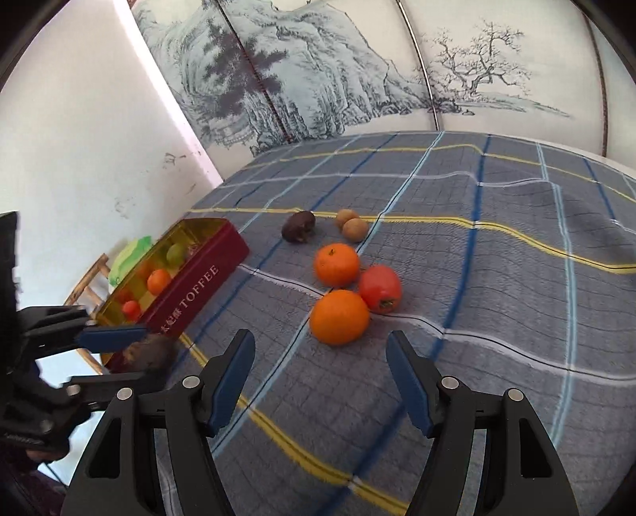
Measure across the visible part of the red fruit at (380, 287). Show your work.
Physical size: about 3.4 cm
Endpoints: (367, 269), (395, 309)
Size in pixels = sqrt((395 - 367)^2 + (309 - 269)^2) = 49 px
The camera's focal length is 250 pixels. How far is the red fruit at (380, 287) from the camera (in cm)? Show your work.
Distance = focal length * physical size / size in pixels = 250 * 3.4 / 49 = 17.3 cm
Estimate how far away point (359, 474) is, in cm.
9.9
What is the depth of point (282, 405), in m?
0.149
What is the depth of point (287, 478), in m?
0.107
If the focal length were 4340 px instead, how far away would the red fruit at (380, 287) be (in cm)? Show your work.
Distance = focal length * physical size / size in pixels = 4340 * 3.4 / 49 = 301.1 cm
